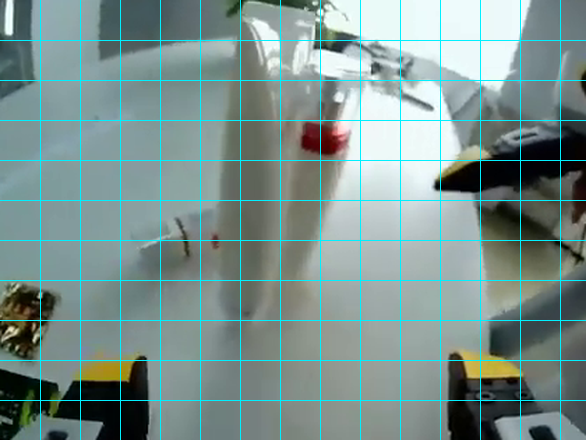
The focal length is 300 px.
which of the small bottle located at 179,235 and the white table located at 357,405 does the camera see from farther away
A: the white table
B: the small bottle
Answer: B: the small bottle
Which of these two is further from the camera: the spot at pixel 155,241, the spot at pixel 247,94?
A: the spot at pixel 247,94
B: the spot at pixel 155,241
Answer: B: the spot at pixel 155,241
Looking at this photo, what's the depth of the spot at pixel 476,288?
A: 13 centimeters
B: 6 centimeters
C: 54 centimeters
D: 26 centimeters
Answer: D: 26 centimeters
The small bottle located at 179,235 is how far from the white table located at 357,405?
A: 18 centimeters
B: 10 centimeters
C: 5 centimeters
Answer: A: 18 centimeters
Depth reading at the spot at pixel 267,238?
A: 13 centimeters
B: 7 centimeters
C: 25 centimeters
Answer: A: 13 centimeters
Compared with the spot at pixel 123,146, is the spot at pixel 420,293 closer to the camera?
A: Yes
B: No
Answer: A: Yes
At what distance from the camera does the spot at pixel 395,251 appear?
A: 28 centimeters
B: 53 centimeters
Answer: A: 28 centimeters
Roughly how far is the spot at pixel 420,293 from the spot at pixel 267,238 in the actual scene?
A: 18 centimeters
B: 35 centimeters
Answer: A: 18 centimeters
